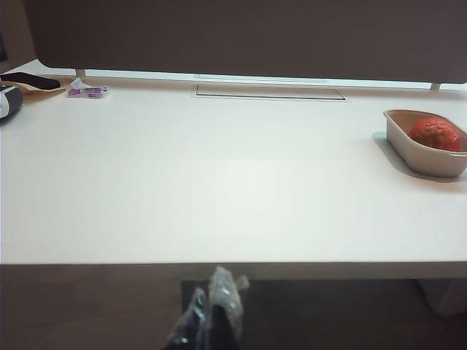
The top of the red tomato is 7.3 centimeters above the table.
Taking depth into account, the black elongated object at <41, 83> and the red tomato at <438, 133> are 81.4 centimeters apart.
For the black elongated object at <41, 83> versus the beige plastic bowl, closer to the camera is the beige plastic bowl.
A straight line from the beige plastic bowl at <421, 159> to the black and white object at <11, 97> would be 68.9 centimeters long.
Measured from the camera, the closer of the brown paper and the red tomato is the red tomato.
